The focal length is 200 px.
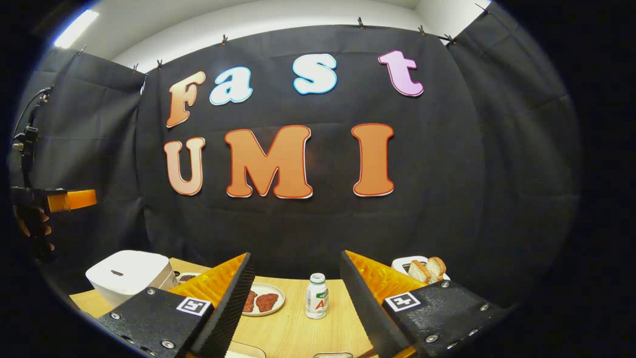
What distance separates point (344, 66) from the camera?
67.0cm

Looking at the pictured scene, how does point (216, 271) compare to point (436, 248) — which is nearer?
point (216, 271)

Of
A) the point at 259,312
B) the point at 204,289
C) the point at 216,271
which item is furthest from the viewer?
the point at 259,312

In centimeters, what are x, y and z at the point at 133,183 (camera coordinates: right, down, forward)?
(-100.8, 4.7, 70.7)

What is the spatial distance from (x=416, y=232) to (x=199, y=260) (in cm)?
97.5

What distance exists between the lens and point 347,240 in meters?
0.686

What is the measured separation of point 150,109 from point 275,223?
99.2 cm

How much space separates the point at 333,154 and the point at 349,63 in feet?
1.462

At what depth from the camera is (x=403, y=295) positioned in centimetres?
7.3

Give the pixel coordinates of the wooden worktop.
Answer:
[291, 334]

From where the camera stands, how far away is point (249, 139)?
69.8 cm

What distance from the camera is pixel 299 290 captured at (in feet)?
1.875

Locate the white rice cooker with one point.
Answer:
[129, 271]

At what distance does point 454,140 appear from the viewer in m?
0.643

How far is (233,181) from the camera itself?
0.711 m

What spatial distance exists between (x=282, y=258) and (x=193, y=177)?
0.546 metres

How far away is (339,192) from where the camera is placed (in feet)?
2.242

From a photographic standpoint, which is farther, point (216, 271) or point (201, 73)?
point (201, 73)

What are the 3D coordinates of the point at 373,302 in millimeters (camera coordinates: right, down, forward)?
(31, 71, 77)
